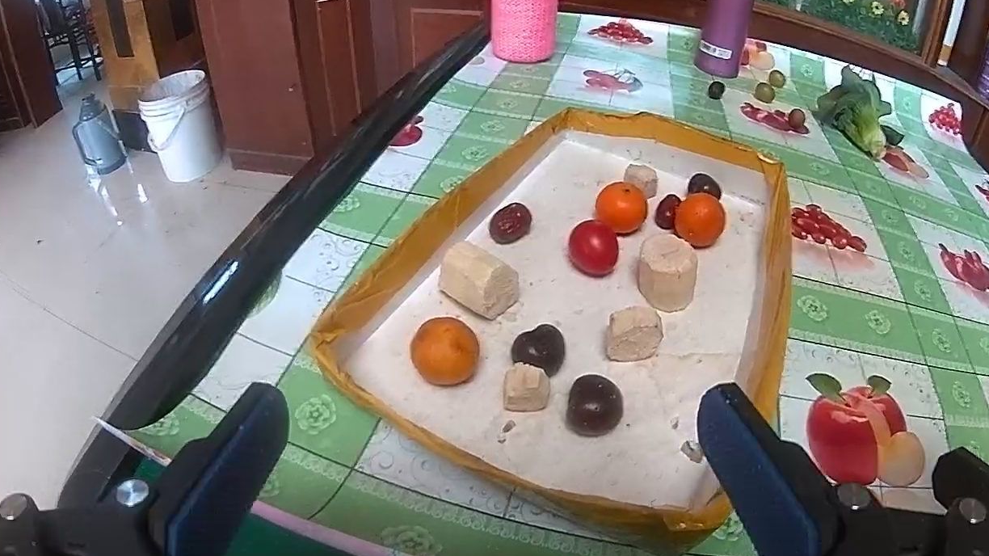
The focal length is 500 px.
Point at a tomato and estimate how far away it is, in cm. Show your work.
Pixel: (595, 250)
Opposite edges: (568, 240), (618, 256)
Span in the image = √((618 - 568)² + (256 - 240)²) = 52 px
True span ≈ 3.1 cm
Depth = focal length · true span / span in the image = 500 · 3.1 / 52 = 29.8 cm
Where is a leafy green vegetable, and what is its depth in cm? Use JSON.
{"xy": [855, 107], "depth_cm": 45.0}
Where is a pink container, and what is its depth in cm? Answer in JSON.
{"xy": [523, 9], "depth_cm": 51.0}
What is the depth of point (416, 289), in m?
0.275
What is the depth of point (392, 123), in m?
0.417
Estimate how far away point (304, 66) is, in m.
1.406
